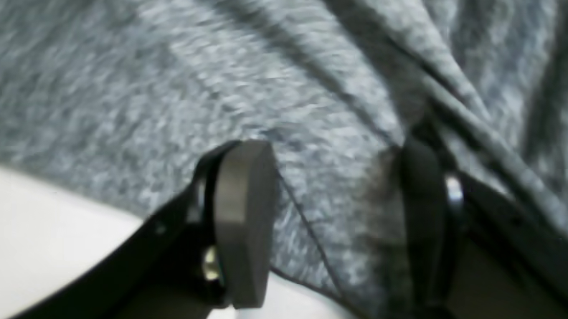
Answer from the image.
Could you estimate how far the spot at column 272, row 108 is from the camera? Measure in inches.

4.7

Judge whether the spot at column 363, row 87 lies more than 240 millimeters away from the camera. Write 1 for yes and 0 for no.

0

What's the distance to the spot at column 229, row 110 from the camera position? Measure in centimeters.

12.1

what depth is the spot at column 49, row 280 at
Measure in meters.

0.132

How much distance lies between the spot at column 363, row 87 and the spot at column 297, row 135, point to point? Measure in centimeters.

2.4

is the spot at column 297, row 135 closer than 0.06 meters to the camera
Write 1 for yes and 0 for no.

0

